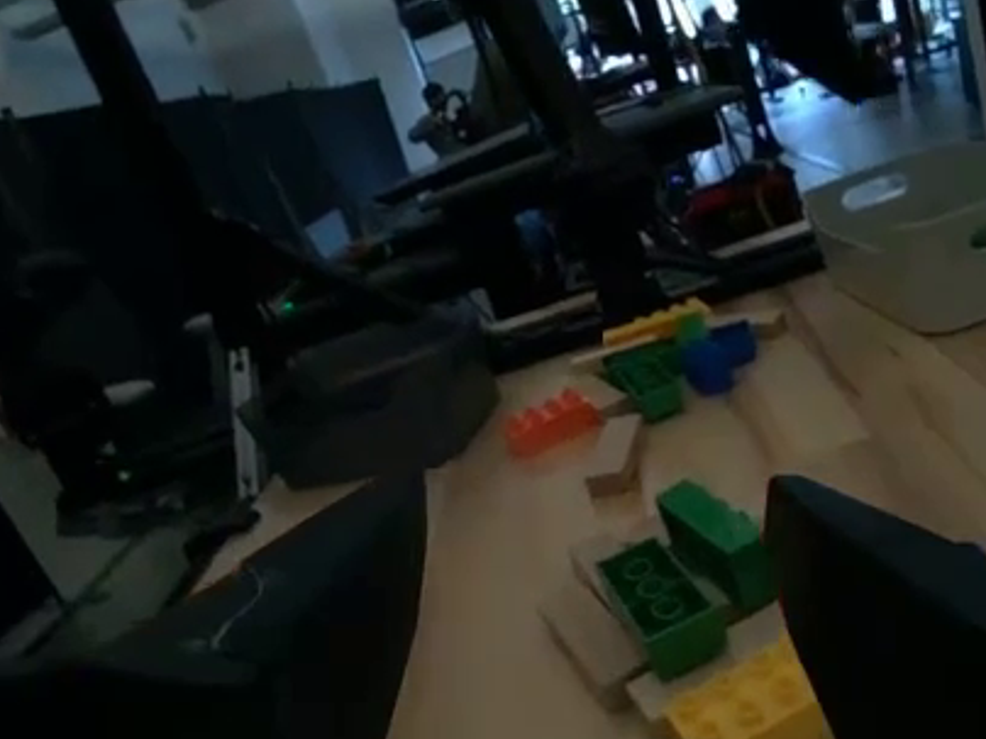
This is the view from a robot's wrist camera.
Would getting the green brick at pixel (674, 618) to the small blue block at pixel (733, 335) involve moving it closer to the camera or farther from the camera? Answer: farther
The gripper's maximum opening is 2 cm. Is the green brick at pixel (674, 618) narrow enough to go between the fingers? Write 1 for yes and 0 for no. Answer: 0
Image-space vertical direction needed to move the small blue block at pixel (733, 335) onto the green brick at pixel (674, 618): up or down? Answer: down
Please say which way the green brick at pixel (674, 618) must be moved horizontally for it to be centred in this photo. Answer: left
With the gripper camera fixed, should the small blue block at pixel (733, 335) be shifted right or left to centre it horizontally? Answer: left
